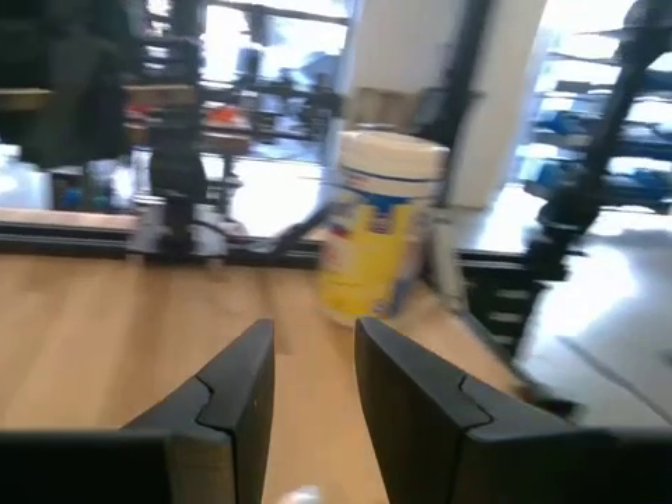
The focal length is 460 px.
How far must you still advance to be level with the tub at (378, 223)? Still 35.2 cm.
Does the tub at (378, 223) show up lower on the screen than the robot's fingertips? No.
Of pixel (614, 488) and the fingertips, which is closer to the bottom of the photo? Pixel (614, 488) is nearer the bottom of the photo than the fingertips.
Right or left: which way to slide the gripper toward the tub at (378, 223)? Right, no doubt.
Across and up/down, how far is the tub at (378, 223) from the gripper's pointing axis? Move 9.2 cm to the right and 7.2 cm down.
